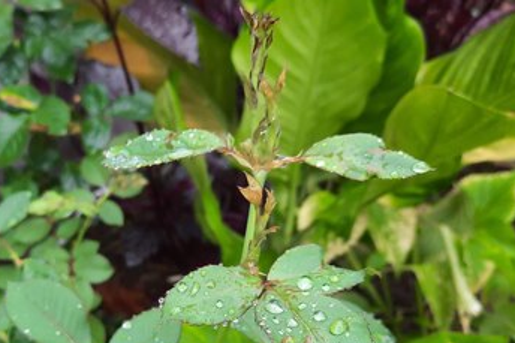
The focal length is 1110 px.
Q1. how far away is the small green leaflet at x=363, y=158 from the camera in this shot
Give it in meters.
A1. approximately 0.364 m

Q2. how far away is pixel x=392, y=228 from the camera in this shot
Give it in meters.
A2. approximately 0.718 m

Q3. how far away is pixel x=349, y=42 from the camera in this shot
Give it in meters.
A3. approximately 0.635 m

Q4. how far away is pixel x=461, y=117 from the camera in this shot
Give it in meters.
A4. approximately 0.599 m

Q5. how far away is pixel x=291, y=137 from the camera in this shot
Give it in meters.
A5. approximately 0.700 m

